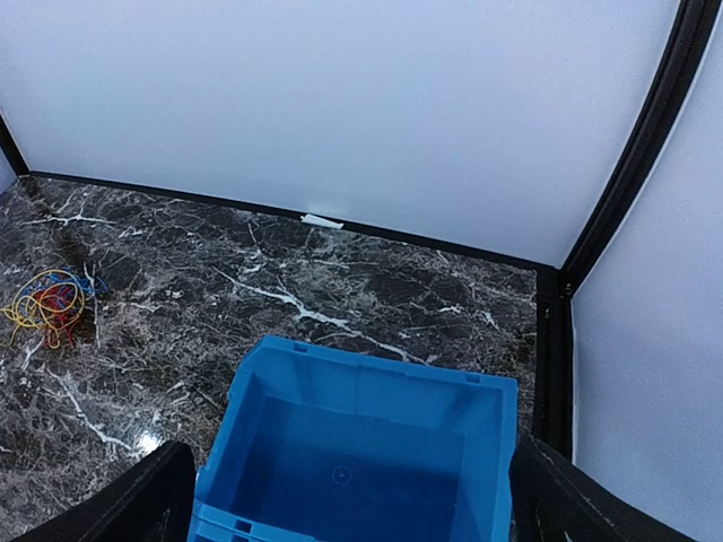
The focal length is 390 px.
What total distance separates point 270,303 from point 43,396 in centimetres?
32.6

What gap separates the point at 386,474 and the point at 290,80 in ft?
1.453

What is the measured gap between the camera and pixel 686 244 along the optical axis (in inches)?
10.18

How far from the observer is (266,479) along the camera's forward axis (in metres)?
0.325

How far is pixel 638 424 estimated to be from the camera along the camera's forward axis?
0.269m

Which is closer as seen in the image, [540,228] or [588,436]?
[588,436]

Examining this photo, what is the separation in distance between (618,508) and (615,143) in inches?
17.14

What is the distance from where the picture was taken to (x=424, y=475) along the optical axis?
32.7 cm

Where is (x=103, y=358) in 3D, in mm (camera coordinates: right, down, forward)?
(-304, 106, 402)

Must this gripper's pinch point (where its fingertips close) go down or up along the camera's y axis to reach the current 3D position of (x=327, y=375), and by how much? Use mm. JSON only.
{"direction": "down", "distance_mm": 33}

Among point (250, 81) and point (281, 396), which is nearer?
point (281, 396)

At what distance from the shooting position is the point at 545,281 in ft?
1.626

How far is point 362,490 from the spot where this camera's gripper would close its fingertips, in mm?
272

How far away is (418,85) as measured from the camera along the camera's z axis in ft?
1.268

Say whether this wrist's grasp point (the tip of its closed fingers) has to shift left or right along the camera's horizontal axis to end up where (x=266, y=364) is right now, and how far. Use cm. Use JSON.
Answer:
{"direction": "left", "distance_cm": 7.4}

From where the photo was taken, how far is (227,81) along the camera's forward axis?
1.454 ft

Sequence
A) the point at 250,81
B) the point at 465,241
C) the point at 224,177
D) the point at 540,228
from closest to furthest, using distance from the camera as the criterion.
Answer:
the point at 250,81
the point at 540,228
the point at 465,241
the point at 224,177

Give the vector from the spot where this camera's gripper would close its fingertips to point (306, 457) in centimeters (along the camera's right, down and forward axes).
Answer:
(-4.2, 12.5, 24.6)

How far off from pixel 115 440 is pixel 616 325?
1.868 ft

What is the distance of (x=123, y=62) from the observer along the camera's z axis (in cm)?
44.7

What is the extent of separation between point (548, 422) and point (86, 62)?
2.684 ft

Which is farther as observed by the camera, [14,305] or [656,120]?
[14,305]

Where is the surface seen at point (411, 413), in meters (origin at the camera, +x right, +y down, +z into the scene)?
(0.056, 0.131, 0.340)

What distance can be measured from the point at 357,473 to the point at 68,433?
33.1 cm

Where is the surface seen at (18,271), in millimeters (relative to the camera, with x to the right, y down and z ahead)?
(-564, -1, 490)

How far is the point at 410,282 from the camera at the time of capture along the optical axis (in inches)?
18.86

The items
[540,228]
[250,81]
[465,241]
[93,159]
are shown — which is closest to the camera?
[250,81]
